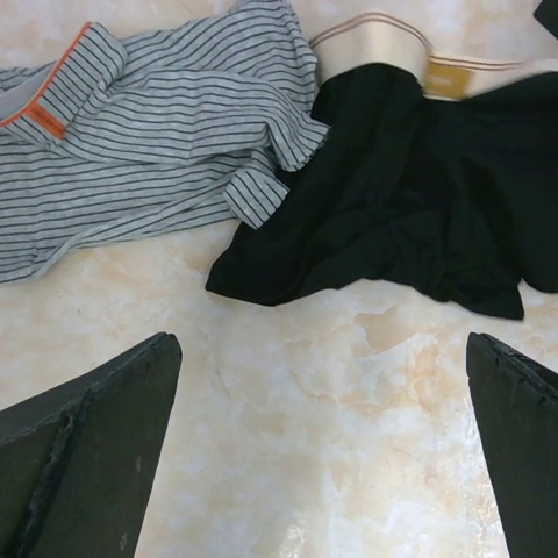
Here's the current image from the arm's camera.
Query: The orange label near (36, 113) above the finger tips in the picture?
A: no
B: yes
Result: B
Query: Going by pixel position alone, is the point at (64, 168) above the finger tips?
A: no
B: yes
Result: B
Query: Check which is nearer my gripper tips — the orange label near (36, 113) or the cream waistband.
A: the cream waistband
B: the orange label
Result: A
